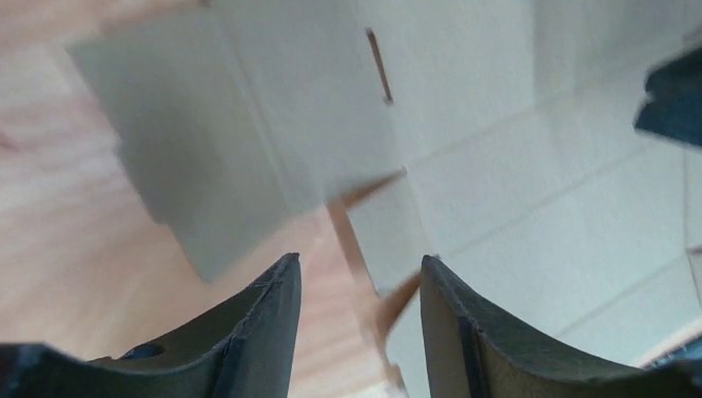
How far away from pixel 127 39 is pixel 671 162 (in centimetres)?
29.4

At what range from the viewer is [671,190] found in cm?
27.6

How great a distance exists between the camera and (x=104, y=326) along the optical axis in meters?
0.180

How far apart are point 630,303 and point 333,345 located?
20.6 centimetres

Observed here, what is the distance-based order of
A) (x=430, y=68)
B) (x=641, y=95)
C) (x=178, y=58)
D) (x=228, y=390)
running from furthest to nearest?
(x=641, y=95), (x=430, y=68), (x=178, y=58), (x=228, y=390)

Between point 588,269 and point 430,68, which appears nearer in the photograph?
point 430,68

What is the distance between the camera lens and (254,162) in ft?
0.603

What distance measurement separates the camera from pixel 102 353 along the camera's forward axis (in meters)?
0.182

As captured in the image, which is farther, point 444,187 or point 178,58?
point 444,187

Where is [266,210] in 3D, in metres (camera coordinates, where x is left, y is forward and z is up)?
(0.035, 0.190, -0.005)

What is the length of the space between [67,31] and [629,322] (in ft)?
1.126

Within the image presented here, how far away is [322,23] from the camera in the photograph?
17.9 centimetres

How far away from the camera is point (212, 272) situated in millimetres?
189

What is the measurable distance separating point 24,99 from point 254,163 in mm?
78

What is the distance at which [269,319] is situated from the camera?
9.5cm

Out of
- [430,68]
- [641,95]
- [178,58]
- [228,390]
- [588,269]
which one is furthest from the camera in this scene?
[588,269]

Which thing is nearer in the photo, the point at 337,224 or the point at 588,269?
the point at 337,224

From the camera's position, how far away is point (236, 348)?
7.5cm

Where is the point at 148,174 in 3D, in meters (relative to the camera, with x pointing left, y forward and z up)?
(0.075, 0.171, 0.009)

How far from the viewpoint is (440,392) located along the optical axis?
0.106m

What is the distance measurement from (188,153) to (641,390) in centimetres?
16.6

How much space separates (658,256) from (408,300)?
182 mm

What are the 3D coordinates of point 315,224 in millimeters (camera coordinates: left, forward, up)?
(15, 200, -11)
